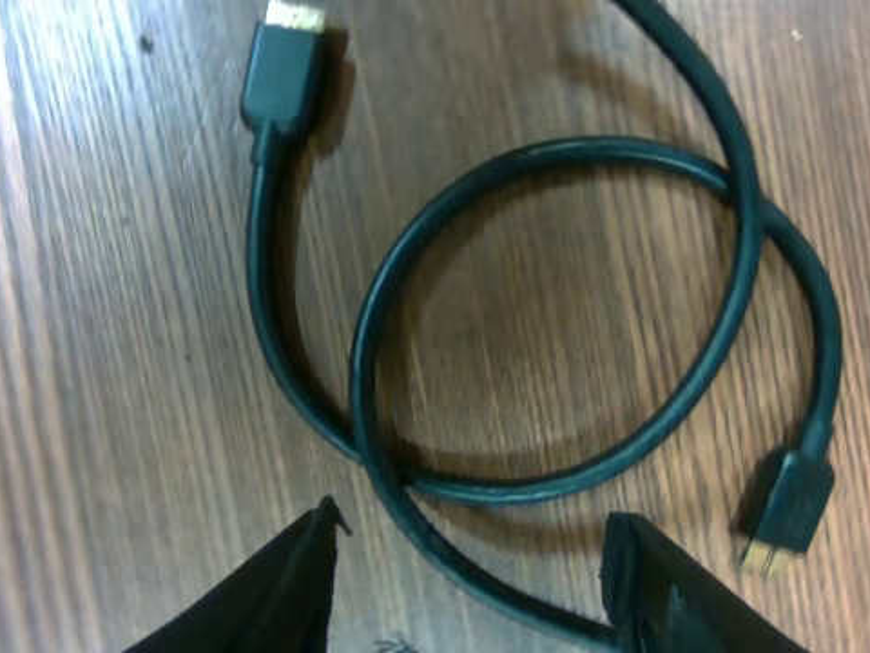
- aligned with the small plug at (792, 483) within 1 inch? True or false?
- False.
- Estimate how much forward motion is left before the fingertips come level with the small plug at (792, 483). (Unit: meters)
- 0.029 meters.
